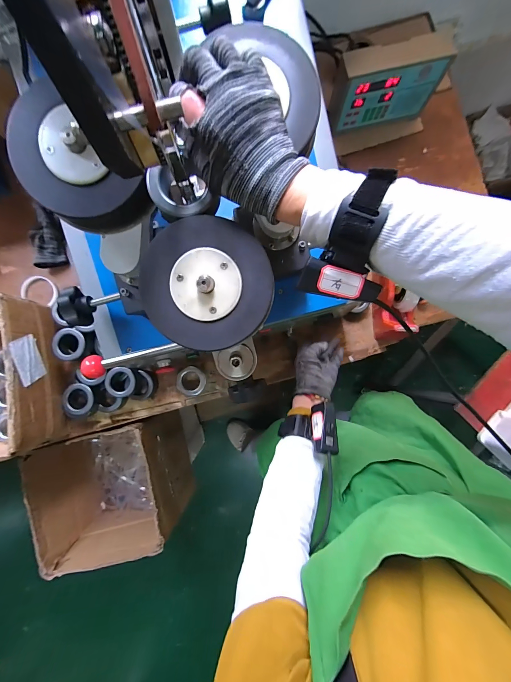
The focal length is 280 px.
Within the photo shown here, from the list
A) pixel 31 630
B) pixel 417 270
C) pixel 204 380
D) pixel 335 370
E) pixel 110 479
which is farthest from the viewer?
pixel 31 630

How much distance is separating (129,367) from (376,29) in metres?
1.05

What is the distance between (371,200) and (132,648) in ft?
8.04

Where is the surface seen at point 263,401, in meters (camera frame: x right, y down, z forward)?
(0.034, 0.258, 1.210)

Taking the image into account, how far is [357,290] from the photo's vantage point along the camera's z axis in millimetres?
246

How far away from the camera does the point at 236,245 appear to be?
0.28 meters

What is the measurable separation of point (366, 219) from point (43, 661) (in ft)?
7.90

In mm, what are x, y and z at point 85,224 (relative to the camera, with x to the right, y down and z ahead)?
(-179, -122, 297)

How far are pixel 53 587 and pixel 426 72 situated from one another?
2.55 metres

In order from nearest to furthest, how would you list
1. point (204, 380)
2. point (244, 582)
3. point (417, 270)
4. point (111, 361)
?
point (417, 270)
point (244, 582)
point (111, 361)
point (204, 380)

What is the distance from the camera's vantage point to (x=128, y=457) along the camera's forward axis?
3.027 ft

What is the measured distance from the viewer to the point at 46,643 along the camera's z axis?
146.6 centimetres

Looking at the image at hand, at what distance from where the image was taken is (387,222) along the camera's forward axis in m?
0.21

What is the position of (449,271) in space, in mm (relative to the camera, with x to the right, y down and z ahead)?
(129, -46, 188)

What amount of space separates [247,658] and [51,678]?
2158 mm

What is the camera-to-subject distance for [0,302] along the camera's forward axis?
53.1cm

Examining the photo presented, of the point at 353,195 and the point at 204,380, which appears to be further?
the point at 204,380

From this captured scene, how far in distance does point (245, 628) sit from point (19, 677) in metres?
2.12

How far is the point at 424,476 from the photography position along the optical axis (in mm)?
384

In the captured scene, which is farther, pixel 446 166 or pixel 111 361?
pixel 446 166

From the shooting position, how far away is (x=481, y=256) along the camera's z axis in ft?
0.57

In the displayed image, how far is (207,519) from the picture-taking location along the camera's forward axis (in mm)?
1219

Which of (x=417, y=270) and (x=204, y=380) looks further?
(x=204, y=380)
